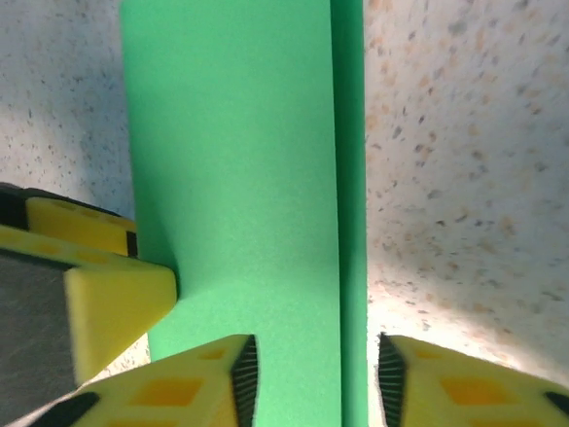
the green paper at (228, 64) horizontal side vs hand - left
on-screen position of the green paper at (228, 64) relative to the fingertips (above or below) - above
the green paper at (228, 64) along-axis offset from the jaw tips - 59 millimeters
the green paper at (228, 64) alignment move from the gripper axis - 28 millimeters to the left, then 61 millimeters up
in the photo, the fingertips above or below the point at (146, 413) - above
